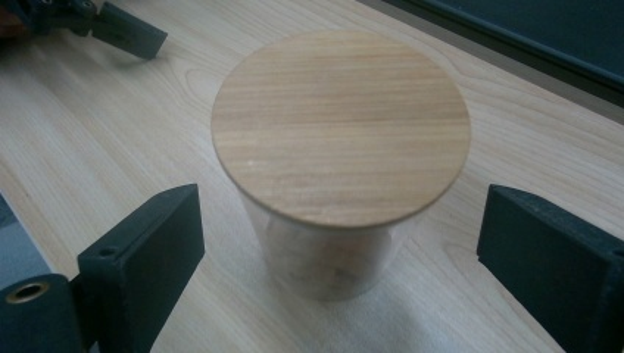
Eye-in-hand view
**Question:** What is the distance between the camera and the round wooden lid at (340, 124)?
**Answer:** 6.6 cm

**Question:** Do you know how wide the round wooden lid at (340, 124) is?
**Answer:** 5.2 cm

